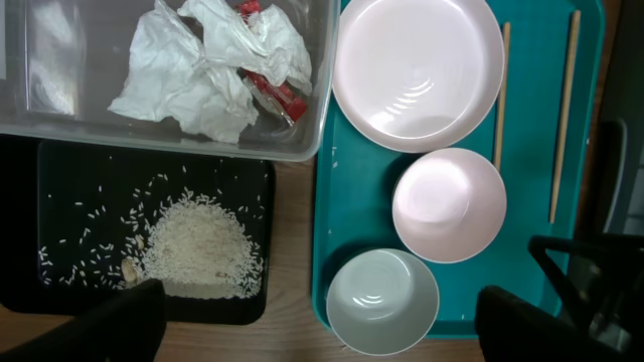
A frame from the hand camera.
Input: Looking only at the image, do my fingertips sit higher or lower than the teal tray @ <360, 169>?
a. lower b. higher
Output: a.
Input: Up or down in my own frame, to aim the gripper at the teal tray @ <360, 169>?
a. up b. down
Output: b.
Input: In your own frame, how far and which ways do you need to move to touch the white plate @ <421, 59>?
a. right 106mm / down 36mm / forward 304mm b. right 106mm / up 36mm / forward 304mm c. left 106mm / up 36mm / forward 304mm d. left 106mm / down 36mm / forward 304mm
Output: b.
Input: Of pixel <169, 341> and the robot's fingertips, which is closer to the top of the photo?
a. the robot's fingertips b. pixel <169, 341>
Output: a.
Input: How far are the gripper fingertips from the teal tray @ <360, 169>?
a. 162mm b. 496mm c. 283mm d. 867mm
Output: c.
